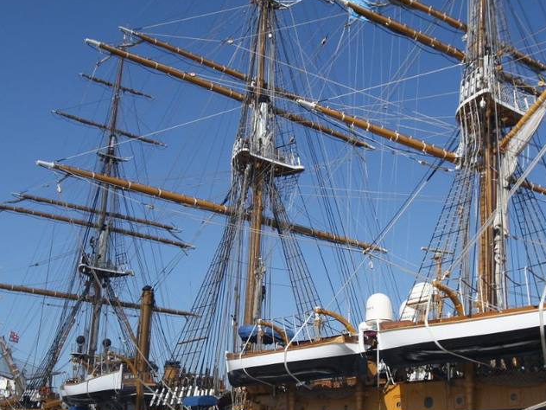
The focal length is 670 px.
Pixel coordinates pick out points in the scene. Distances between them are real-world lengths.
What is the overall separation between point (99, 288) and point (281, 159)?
17912 millimetres

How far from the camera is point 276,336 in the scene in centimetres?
2378

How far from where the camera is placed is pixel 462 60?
2788 centimetres

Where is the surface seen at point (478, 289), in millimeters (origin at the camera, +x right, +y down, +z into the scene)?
(6381, 2641, 20762)

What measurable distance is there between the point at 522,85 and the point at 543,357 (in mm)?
16952

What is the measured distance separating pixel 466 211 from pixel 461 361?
28.2ft

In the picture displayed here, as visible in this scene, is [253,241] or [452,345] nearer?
[452,345]

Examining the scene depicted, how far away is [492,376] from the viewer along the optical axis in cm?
1533

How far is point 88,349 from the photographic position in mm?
42465

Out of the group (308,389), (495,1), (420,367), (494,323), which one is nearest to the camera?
(494,323)

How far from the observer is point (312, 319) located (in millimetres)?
19724

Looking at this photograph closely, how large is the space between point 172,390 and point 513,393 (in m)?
16.7

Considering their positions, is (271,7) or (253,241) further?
(271,7)

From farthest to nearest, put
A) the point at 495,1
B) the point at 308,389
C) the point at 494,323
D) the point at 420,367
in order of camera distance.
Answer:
the point at 495,1
the point at 308,389
the point at 420,367
the point at 494,323

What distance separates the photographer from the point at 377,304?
19444 mm

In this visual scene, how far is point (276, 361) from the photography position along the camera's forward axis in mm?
19489

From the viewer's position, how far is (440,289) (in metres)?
15.8

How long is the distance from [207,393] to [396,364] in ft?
46.2

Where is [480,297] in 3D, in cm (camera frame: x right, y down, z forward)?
(633, 285, 2030)

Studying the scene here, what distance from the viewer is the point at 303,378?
64.0 ft

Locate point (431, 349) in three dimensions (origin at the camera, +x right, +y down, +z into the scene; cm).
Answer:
(355, 323, 1483)

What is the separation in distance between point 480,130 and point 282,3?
636 inches

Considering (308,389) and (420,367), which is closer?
(420,367)
